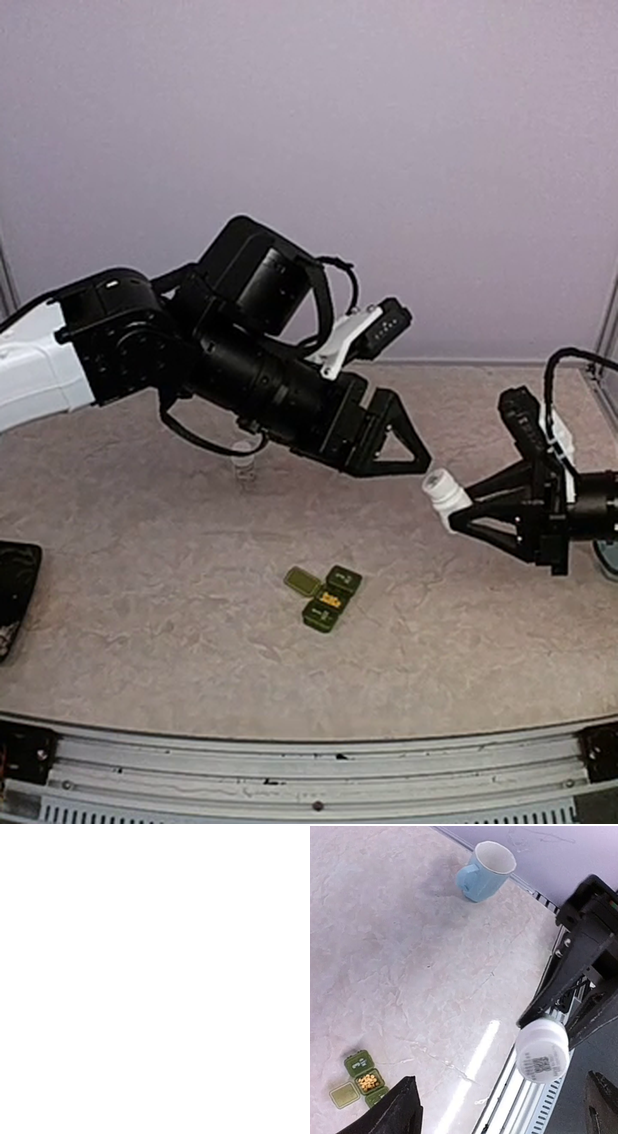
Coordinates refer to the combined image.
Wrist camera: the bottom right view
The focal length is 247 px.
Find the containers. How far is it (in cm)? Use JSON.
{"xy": [361, 1080], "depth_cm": 29.5}
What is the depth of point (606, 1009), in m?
0.13
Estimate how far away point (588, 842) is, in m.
0.49
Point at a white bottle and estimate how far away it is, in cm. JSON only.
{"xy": [542, 1048], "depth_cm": 10.6}
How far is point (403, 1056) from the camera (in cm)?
34.0
